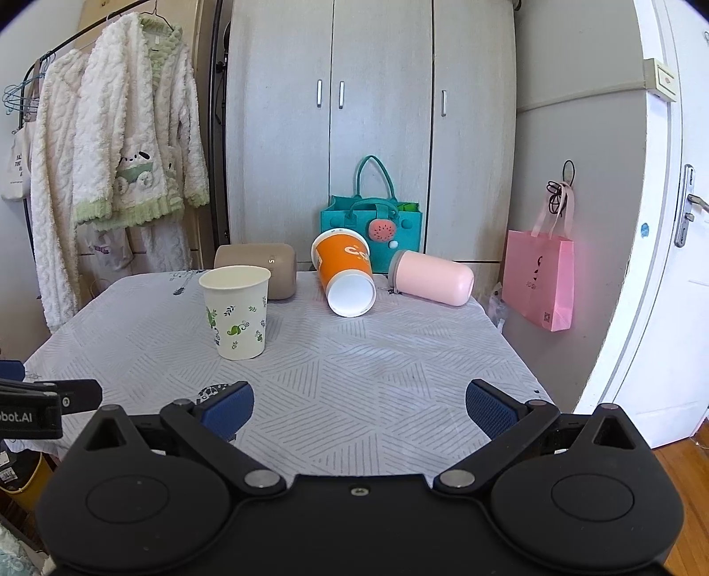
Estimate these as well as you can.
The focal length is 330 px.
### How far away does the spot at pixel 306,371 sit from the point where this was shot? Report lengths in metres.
approx. 0.300 m

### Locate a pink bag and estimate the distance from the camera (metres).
538,283, 0.877 m

